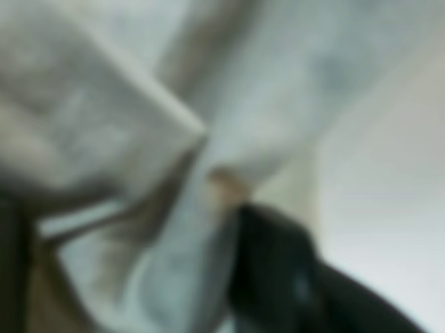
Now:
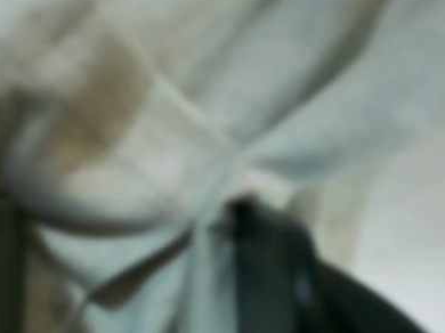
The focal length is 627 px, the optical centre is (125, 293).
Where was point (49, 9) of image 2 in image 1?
out of view
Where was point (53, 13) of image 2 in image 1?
out of view
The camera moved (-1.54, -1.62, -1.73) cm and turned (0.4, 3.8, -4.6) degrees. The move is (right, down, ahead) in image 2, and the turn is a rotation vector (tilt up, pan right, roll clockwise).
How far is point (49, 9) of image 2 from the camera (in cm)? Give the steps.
In image 1: out of view, so can't triangulate
Depth by eye ≈ 9.8 cm
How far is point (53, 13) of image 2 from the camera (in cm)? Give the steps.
In image 1: out of view, so can't triangulate
Depth by eye ≈ 9.8 cm
